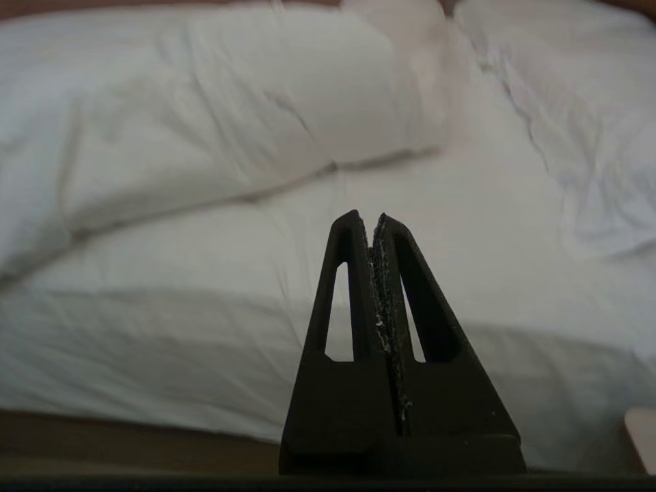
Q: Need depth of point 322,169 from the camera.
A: That's 25.8 inches.
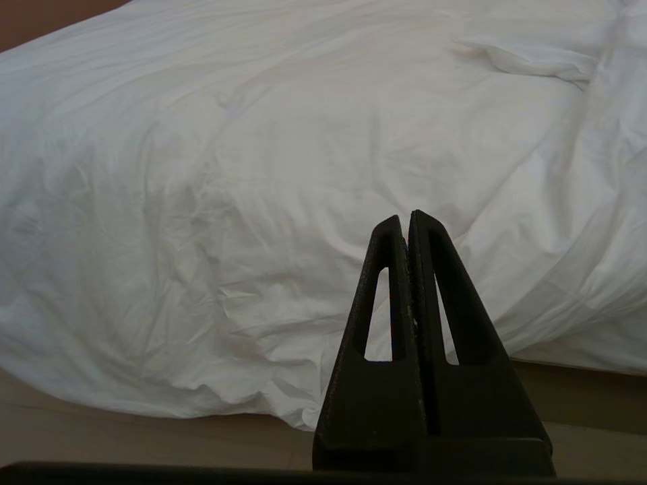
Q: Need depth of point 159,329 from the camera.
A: That's 23.1 inches.
